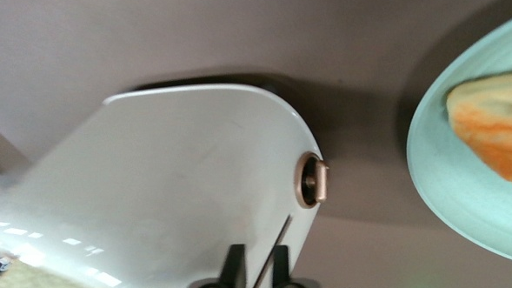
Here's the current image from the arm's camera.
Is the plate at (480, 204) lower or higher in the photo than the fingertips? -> higher
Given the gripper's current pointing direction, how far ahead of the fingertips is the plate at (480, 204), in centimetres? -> 7.7 centimetres
